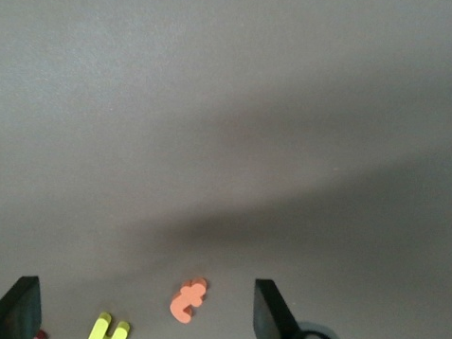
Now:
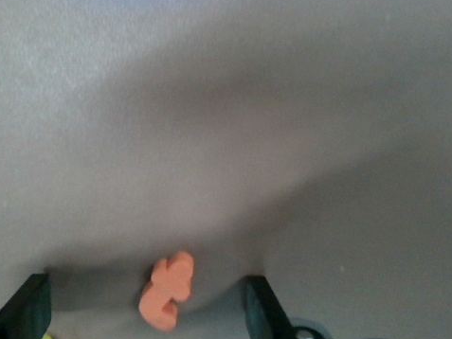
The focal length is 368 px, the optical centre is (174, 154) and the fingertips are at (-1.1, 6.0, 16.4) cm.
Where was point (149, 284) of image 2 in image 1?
[177, 293]
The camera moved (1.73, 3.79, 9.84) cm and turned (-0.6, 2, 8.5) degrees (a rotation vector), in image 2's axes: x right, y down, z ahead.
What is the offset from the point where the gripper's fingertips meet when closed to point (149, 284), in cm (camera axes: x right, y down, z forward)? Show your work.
Same point in image 1: (177, 293)
Lens distortion: small
With the camera's turn undone = (177, 293) rotated by (0.6, -2, -8.5) degrees = (184, 288)
Disparity in x = 184 - 149 = 35 px
Pixels from centre = 184 - 174 = 10 px
Depth = (focal length * move right - pixels from centre * move ahead) / disparity = (368 * 1.73 - 10 * 9.84) / 35 = (636.64 - 98.4) / 35 = 538.24 / 35 = 15.4 cm
Right of the camera = (x - centre x) * depth / focal length = (149 - 174) * 15.4 / 368 = -1.0 cm
Down from the camera = (y - centre y) * depth / focal length = (284 - 154) * 15.4 / 368 = 5.4 cm
Offset = (right, down, depth) - fingertips = (-1.0, 5.4, 15.4) - (-1.1, 6.0, 16.4) = (0.1, -0.6, -1.0) cm
Would the fingertips close on that exact spot? yes
